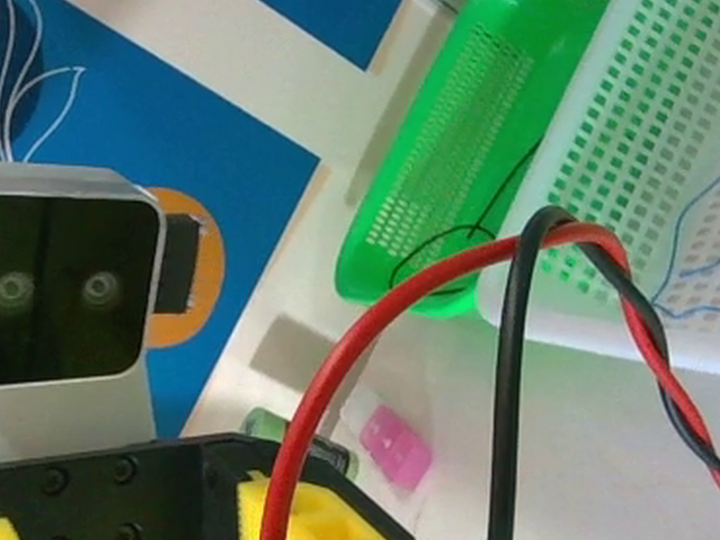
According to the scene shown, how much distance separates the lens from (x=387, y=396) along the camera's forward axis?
2.407 ft

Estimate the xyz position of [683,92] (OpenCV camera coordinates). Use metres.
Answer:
(0.209, -0.115, 0.535)

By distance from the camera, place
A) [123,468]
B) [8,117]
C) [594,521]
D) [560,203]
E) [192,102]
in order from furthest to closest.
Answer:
[192,102] → [8,117] → [560,203] → [594,521] → [123,468]

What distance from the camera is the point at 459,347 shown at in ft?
2.226

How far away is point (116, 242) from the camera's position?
6.01 inches

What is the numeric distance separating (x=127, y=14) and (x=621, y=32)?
461 mm

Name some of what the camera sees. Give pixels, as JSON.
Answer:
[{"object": "black cable", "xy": [508, 429]}, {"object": "thin red cable", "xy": [342, 355]}]

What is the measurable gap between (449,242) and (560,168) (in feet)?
0.822

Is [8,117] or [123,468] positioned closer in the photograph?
[123,468]

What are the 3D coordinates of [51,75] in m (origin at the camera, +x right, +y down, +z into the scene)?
(-0.295, -0.188, 0.713)

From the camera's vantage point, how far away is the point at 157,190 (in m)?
0.760

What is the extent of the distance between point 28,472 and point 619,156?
454 millimetres

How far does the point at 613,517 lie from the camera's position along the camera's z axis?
0.461 m

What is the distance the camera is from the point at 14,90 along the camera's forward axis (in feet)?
2.290

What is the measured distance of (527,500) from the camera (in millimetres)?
521

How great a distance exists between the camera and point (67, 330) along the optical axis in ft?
0.505

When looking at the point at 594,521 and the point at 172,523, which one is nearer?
the point at 172,523

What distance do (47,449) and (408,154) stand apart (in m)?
0.616
